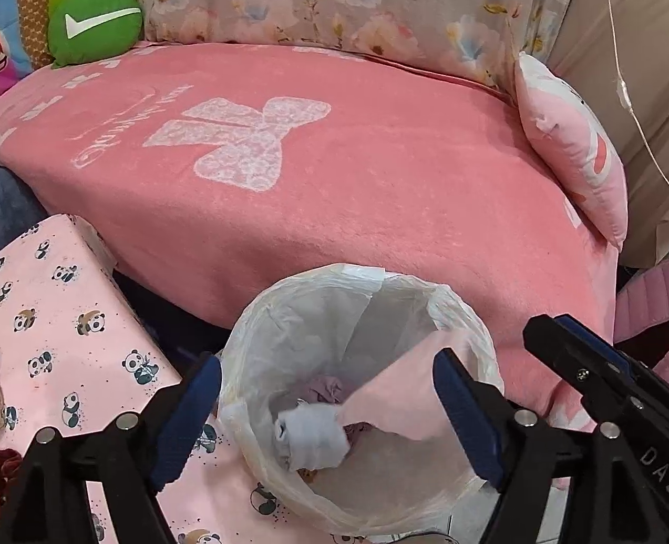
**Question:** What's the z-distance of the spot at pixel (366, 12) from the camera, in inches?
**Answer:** It's about 24.5 in away.

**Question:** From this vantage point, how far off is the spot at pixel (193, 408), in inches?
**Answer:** Roughly 3.5 in.

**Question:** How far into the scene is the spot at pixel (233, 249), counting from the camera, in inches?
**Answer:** Roughly 13.7 in.

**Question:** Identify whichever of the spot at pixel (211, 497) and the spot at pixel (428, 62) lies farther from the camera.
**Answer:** Looks like the spot at pixel (428, 62).

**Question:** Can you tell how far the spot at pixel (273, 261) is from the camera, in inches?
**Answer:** Its depth is about 13.6 in.

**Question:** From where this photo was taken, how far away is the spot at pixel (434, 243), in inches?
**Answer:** Around 13.1 in.

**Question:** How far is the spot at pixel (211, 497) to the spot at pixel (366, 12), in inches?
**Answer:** Roughly 37.3 in.

